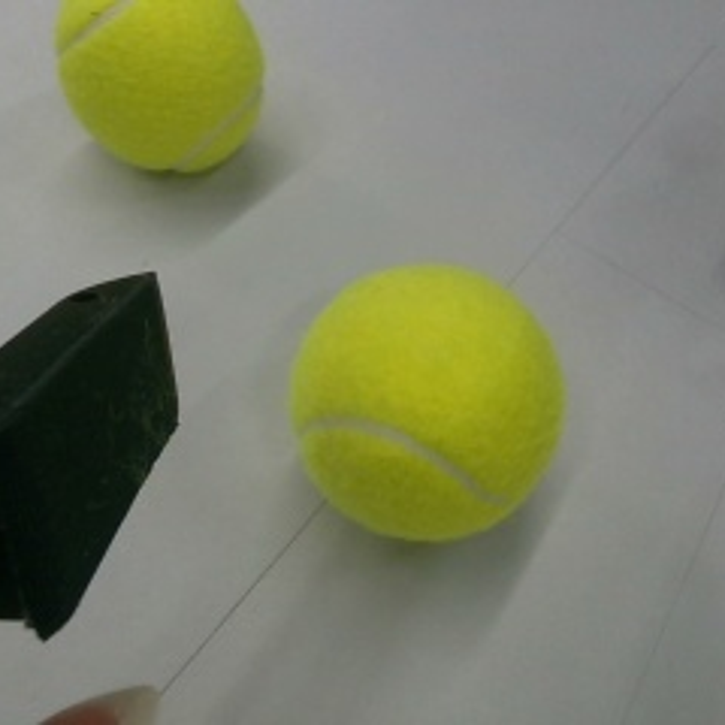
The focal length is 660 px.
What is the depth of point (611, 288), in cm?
23.8
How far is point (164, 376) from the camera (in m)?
0.094
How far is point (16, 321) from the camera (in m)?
0.192
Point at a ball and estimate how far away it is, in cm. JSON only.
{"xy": [430, 403], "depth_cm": 13.0}
